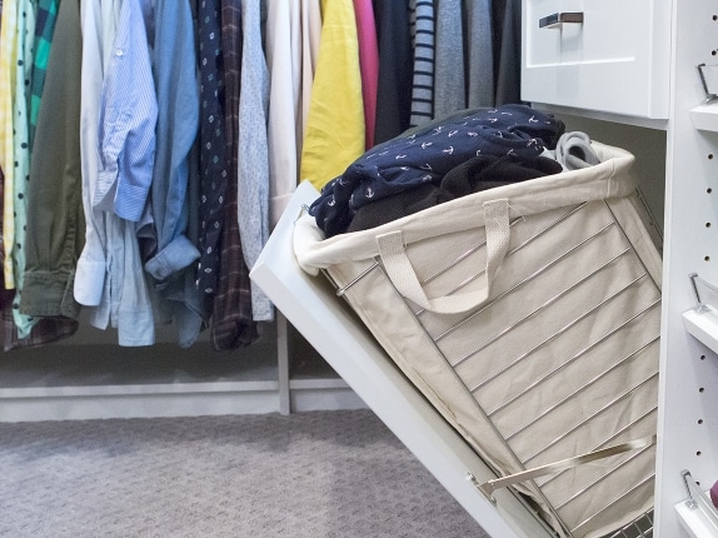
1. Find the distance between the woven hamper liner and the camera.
118.2cm
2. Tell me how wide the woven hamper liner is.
40.7cm
